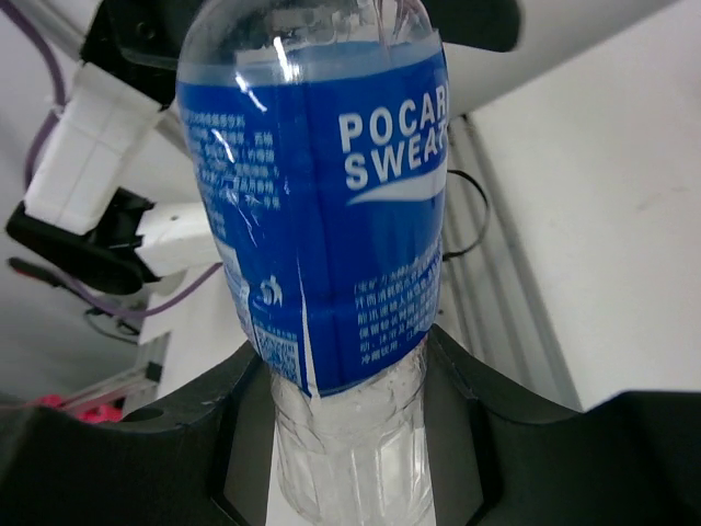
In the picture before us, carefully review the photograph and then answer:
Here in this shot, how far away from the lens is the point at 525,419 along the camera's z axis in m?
0.066

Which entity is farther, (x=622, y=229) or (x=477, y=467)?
(x=622, y=229)

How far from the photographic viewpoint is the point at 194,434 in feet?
0.219

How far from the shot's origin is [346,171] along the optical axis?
7.6 cm

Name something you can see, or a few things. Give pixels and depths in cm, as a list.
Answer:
- plastic bottle [325, 208]: 7.8 cm

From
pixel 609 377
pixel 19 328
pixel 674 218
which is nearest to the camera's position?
pixel 609 377

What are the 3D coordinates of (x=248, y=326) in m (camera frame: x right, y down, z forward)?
(-0.025, 0.014, 0.099)

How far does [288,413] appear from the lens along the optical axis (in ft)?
0.387

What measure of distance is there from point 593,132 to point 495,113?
0.469ft

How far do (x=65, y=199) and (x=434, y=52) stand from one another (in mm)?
366

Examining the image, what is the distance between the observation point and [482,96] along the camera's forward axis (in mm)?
639

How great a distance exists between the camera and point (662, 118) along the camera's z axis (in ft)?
1.469

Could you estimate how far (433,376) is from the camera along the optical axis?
11.2 centimetres

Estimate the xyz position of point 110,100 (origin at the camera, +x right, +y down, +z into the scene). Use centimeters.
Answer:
(-16.7, -11.3, 29.0)

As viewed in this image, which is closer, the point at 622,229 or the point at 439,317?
the point at 622,229

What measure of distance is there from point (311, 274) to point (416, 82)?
4.0 centimetres

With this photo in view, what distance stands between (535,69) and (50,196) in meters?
0.603

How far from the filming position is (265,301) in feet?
0.295
